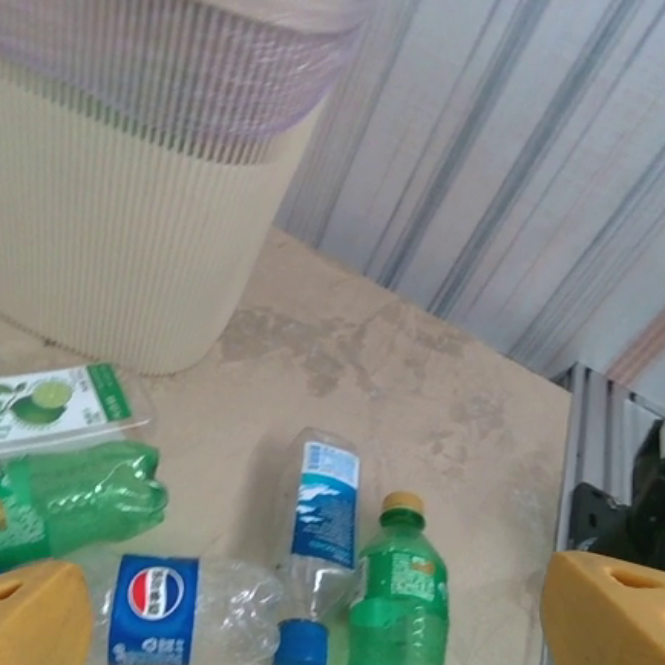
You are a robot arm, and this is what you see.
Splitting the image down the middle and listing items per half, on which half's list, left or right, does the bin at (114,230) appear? Left.
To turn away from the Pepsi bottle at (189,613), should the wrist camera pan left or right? Right.
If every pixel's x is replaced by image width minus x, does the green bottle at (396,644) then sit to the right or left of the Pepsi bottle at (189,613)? Left.
